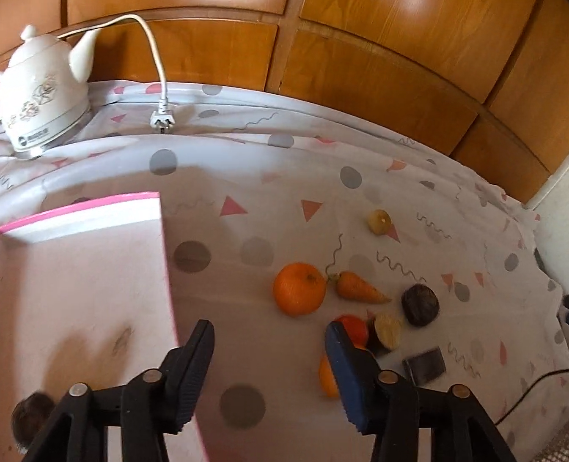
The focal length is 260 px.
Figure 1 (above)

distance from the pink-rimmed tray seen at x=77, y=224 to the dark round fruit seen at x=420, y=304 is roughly 327 millimeters
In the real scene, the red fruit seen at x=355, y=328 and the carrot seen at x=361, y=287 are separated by 45 millimeters, point to point.
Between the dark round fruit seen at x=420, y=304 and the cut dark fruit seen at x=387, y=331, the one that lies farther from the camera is the dark round fruit.
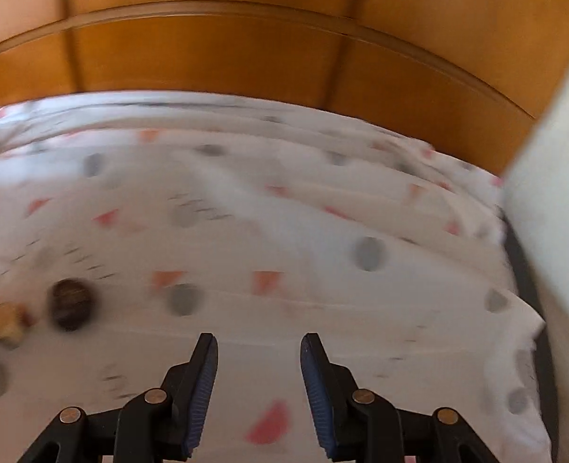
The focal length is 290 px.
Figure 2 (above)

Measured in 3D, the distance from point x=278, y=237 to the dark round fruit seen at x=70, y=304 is 192 millimeters.
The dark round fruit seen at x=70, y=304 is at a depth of 172 millimeters.
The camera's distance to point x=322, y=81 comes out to 369 millimeters.
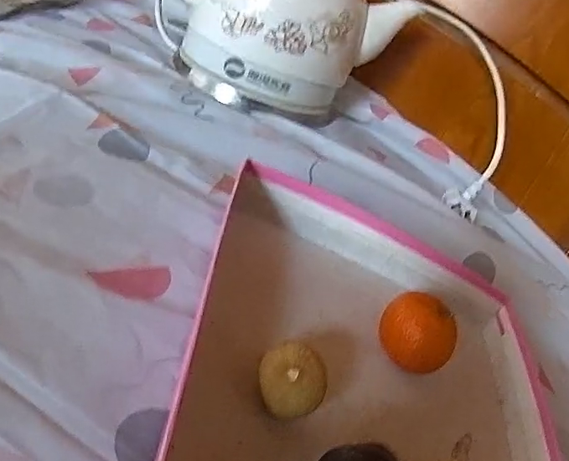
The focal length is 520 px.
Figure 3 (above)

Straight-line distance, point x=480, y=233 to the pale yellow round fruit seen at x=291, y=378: 267 millimeters.
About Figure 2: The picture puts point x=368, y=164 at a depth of 320 millimeters.
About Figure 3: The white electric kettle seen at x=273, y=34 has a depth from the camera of 405 millimeters.
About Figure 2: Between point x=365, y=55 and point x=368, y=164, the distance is 165 millimeters.
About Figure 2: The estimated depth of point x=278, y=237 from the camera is 273 millimeters.
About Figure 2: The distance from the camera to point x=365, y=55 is 332 millimeters.
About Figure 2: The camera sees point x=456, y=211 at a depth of 329 millimeters.
